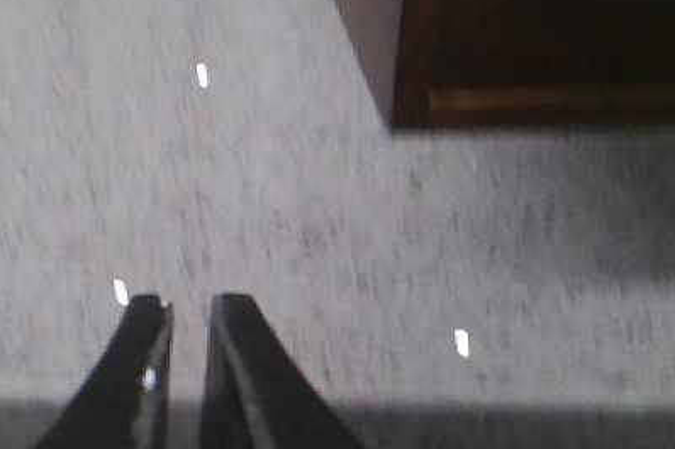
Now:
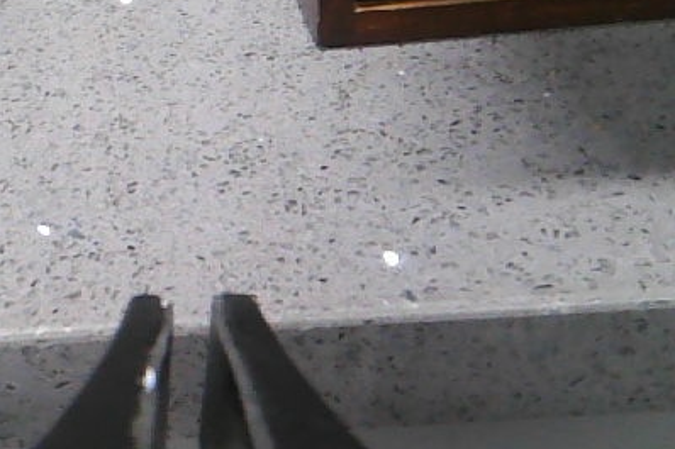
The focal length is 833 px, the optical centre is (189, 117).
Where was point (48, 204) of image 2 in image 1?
[126, 268]
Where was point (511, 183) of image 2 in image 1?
[584, 276]
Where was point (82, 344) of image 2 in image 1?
hidden
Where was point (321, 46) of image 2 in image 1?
[393, 132]
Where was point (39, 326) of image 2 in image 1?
hidden
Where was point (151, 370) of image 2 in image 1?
on the gripper
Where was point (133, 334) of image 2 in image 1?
on the gripper
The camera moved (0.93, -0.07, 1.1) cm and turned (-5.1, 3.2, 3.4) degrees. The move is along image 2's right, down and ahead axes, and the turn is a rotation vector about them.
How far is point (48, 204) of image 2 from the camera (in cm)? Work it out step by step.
Match in image 1: (126, 268)
Lens distortion: small
Corrected for the turn = (126, 268) rotated by (5.1, -3.2, -3.4) degrees = (87, 198)
Disparity in x = 87 - 48 = 39 px
Pixels from centre = 87 - 189 = -102 px
Depth = (focal length * move right - pixels from centre * move ahead) / disparity = (833 * 0.93 - (-102) * 1.1) / 39 = (774.69 - (-112.2)) / 39 = 886.89 / 39 = 22.7 cm
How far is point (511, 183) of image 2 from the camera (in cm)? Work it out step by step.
Match in image 1: (584, 276)
Lens distortion: small
Corrected for the turn = (584, 276) rotated by (5.1, -3.2, -3.4) degrees = (530, 176)
Disparity in x = 530 - 511 = 19 px
Pixels from centre = 530 - 189 = 341 px
Depth = (focal length * move right - pixels from centre * move ahead) / disparity = (833 * 0.93 - 341 * 1.1) / 19 = (774.69 - 375.1) / 19 = 399.59 / 19 = 21.0 cm
